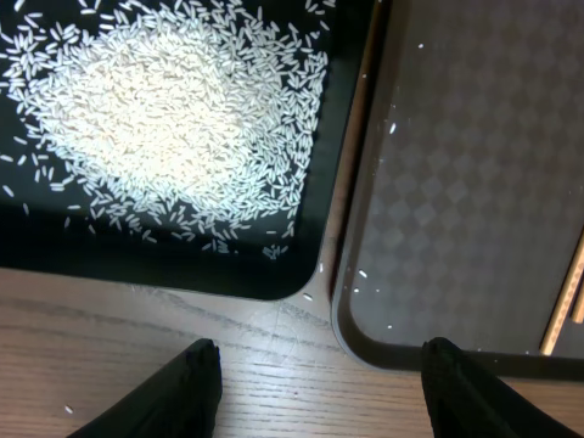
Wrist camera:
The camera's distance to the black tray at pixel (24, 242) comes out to 21.1 cm.
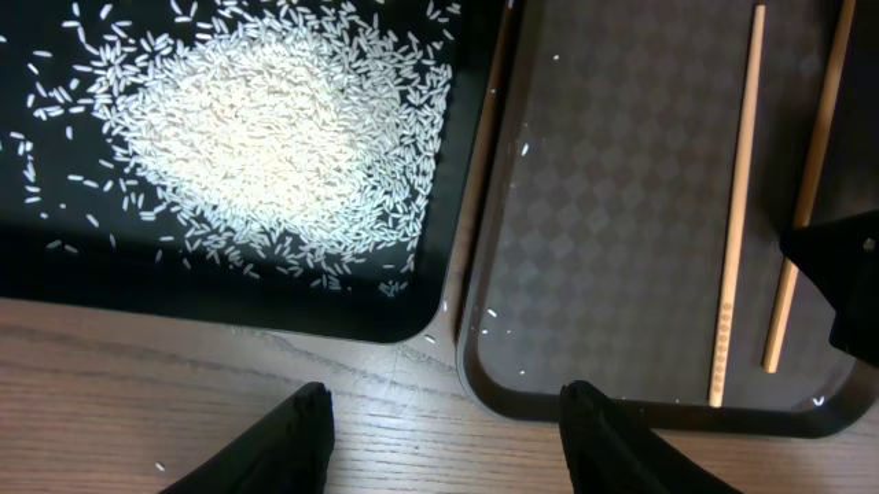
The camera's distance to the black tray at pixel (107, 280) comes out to 21.0 cm.
